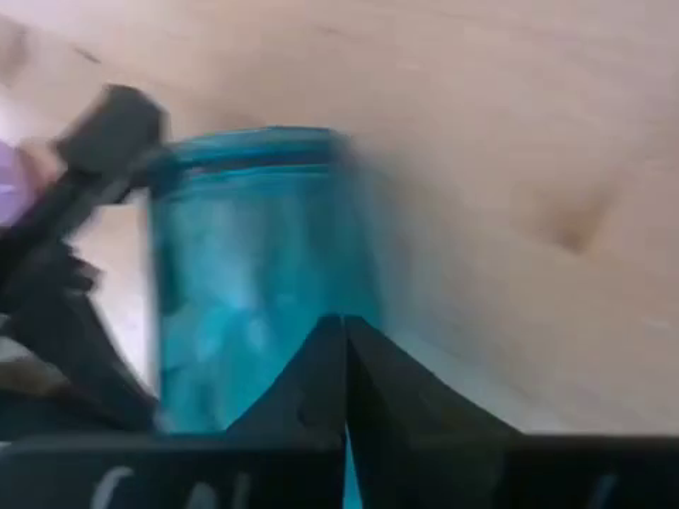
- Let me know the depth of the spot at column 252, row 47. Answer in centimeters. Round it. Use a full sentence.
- From the viewpoint of this photo, the spot at column 252, row 47 is 18 cm away.
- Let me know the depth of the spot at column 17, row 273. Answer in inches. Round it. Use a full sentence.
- The spot at column 17, row 273 has a depth from the camera of 5 in.
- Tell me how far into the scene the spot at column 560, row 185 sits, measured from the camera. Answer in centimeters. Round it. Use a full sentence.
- Measured from the camera, the spot at column 560, row 185 is 13 cm away.
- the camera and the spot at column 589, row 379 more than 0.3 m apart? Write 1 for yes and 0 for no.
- 0
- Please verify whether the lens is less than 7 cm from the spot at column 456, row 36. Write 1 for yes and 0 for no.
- 0
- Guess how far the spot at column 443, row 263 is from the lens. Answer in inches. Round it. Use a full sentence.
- The range from the camera to the spot at column 443, row 263 is 6 in.
